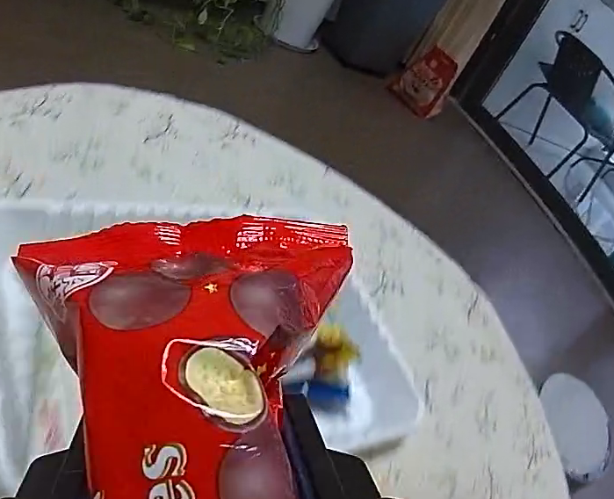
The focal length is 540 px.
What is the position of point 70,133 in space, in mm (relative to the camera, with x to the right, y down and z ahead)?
(-213, -110, 459)

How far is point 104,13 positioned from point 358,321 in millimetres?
1767

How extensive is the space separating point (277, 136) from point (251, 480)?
1634mm

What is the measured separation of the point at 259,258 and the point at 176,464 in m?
0.055

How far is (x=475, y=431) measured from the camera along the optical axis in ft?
1.441

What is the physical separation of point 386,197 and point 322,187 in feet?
3.915

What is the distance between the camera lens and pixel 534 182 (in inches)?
102.92

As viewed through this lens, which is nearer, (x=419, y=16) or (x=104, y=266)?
(x=104, y=266)

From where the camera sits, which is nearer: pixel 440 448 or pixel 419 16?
pixel 440 448

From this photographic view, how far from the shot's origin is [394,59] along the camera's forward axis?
2.411 metres

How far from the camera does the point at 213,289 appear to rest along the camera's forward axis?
10.9 centimetres

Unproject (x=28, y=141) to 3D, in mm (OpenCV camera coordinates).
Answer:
(-239, -99, 425)

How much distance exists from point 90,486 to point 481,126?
2.940 metres

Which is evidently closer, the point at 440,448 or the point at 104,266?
the point at 104,266

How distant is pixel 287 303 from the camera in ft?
0.382

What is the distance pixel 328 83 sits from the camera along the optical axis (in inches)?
84.35

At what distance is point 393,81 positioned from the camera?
2.442 meters

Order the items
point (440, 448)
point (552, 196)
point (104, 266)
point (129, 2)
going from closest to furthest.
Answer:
point (104, 266), point (440, 448), point (129, 2), point (552, 196)

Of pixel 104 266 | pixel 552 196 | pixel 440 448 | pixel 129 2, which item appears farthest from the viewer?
pixel 552 196

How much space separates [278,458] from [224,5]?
2052 millimetres

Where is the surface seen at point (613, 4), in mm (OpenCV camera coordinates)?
(1855, -1401, 2579)

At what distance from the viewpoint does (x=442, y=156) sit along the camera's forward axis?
2.230 meters

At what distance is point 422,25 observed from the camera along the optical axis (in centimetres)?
231.4
